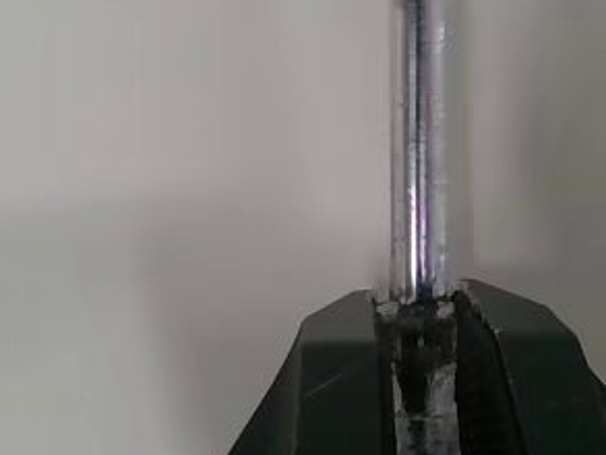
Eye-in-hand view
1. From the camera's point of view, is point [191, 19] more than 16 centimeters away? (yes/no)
no
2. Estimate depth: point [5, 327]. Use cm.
10.9
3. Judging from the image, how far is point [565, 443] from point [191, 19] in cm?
7.3
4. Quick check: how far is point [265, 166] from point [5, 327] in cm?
4.1
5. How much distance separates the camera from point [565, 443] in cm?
6.4
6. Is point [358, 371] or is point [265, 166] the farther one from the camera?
point [265, 166]
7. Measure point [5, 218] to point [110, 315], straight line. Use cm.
1.9
